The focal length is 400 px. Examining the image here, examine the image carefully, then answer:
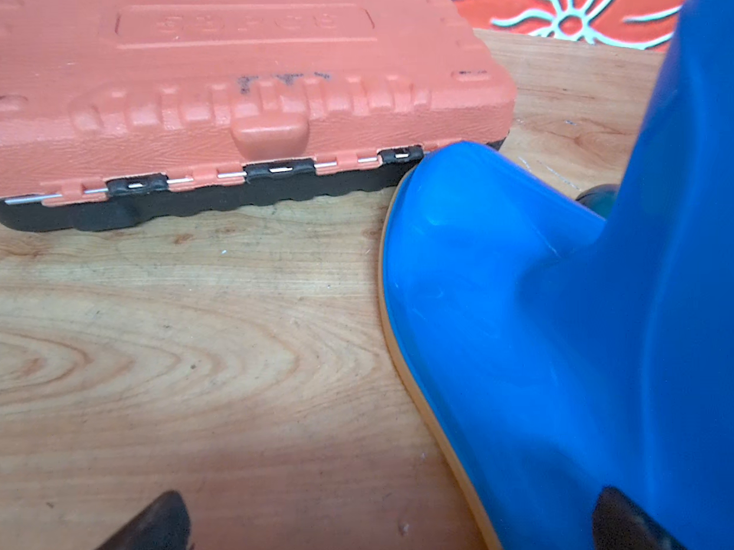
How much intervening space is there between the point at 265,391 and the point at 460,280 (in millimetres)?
95

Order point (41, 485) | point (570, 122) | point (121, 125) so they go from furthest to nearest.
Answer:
point (570, 122) > point (121, 125) > point (41, 485)

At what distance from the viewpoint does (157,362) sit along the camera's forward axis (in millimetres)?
166

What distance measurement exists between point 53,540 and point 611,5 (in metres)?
0.536

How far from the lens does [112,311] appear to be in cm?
17.7

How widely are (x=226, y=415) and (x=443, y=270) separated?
0.108 m

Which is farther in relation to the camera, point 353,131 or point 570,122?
point 570,122

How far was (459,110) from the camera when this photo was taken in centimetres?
19.9

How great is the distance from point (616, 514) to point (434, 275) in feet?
0.371

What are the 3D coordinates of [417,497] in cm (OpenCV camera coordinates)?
(1.9, 7.7, 14.3)

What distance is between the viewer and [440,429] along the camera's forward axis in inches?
5.72

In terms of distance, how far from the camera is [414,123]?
0.197m

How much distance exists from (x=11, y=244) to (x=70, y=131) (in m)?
0.070

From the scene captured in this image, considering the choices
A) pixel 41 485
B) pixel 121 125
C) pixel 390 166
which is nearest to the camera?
pixel 41 485

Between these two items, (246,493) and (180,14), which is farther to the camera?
(180,14)

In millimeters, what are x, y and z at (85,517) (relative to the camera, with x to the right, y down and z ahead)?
(-93, 76, 134)

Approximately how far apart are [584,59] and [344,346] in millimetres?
375

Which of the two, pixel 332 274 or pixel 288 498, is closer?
pixel 288 498

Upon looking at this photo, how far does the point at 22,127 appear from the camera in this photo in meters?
0.162

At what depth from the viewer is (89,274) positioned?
18.7cm

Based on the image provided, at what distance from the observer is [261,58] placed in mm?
200

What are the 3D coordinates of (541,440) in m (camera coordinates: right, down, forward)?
(0.064, 0.056, 0.140)

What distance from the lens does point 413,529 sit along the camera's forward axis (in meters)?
0.138
